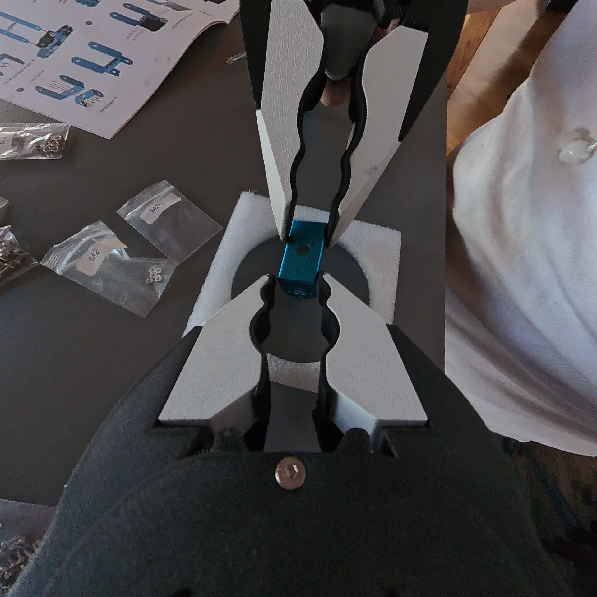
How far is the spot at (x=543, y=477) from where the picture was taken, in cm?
101.1 cm.
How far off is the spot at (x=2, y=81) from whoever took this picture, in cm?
21.1 cm.
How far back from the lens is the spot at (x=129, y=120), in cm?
21.0 cm.
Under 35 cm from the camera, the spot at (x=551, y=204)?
Yes.
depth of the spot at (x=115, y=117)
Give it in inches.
8.2 in.
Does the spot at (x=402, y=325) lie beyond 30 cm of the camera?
No.
